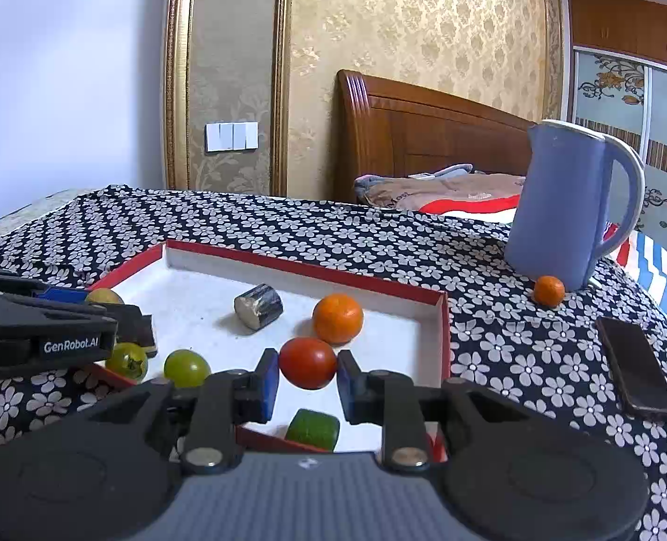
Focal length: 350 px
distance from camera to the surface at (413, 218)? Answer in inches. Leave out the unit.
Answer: 24.5
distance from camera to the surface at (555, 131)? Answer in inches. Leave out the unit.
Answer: 15.4
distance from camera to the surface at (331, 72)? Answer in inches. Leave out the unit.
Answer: 46.5
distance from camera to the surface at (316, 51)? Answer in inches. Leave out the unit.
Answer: 43.6
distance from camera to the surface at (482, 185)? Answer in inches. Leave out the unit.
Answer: 55.8
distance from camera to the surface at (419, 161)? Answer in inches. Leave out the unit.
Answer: 56.9
